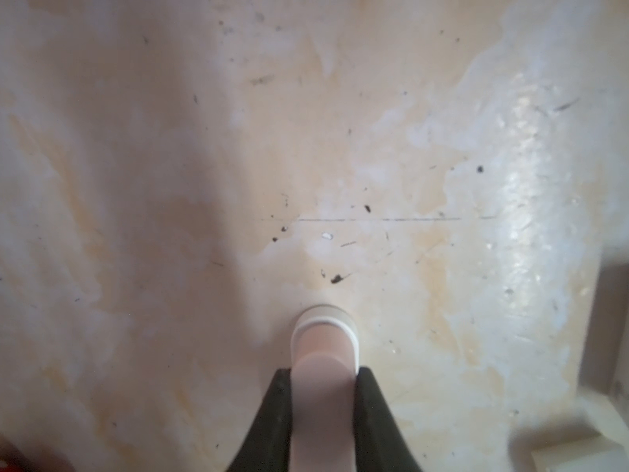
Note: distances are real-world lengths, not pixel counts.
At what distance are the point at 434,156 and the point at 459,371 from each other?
0.083 m

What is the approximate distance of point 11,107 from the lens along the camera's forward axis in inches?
3.95

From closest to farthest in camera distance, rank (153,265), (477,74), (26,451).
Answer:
(477,74) → (153,265) → (26,451)

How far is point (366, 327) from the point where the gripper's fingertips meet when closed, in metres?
0.028

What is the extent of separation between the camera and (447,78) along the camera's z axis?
0.257ft

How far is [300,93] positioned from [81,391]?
17.3 cm

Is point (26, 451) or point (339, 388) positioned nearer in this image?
point (339, 388)

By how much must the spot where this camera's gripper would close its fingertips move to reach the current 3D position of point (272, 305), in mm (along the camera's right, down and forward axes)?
(-20, -23, 16)

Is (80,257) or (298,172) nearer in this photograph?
(298,172)

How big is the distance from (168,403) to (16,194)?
107 millimetres

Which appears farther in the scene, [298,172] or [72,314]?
[72,314]

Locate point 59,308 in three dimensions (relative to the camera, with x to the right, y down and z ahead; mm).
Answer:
(-116, 31, 126)

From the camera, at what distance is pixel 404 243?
9.5cm

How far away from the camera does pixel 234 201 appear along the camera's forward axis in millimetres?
99

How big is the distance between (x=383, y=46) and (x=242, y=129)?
5.1cm

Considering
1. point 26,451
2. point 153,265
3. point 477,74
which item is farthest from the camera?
point 26,451

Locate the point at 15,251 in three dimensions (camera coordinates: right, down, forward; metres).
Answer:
(-0.129, 0.006, 0.120)

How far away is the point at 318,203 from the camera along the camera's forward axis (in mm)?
95

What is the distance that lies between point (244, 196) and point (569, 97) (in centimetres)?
10.6

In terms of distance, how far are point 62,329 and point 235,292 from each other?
0.090 m

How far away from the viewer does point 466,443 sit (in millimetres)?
119

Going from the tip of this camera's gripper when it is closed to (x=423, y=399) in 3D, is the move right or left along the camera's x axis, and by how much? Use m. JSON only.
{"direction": "right", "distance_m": 0.045}

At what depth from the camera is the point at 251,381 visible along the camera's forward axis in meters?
0.124

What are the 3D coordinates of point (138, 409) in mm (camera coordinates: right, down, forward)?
(-89, 83, 140)

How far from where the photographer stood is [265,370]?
0.121 m

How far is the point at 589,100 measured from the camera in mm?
75

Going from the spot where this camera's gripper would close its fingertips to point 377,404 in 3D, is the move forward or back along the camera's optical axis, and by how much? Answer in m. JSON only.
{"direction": "back", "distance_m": 0.019}
